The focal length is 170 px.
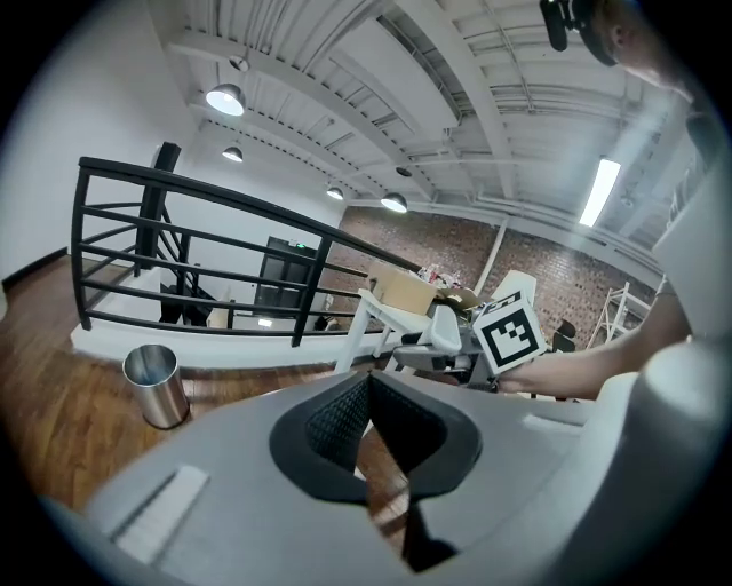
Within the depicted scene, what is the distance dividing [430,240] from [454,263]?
0.850 m

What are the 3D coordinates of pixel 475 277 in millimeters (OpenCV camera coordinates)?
(2120, -191, 3050)

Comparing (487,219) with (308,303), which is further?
(487,219)

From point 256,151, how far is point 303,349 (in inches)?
236.33

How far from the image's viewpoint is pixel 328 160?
3.840 metres

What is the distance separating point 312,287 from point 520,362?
1.099 meters

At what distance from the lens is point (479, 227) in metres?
3.074

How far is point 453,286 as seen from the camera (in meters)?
1.248

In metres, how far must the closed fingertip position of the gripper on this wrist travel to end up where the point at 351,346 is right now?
0.735

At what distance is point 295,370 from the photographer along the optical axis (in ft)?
3.688

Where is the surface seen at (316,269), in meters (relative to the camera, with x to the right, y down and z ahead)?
(-0.321, -0.115, 1.081)

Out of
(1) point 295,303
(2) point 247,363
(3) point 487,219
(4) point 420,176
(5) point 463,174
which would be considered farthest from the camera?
(1) point 295,303

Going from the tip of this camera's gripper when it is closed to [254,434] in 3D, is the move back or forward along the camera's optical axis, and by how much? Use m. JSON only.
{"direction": "back", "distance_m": 0.055}

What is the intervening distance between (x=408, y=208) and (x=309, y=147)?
301.0cm

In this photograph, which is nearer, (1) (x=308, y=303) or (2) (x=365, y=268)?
(1) (x=308, y=303)

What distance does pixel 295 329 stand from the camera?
1168 millimetres

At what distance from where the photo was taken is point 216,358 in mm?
806

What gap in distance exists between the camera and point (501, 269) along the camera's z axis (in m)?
2.705

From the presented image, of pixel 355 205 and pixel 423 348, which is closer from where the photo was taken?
pixel 423 348

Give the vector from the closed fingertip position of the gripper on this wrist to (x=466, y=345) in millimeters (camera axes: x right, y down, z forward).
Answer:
(116, 19, 83)

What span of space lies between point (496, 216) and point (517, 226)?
43.0cm

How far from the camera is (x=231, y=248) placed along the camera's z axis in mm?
4643

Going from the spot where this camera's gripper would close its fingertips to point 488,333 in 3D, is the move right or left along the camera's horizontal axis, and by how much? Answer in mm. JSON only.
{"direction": "right", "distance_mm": 127}

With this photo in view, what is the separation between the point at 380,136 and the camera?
95.95 inches

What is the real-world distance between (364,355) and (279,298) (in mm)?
5982

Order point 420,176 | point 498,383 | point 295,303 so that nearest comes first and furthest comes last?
point 498,383 → point 420,176 → point 295,303

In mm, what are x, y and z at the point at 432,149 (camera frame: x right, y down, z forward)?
(1151, -2393, 2420)
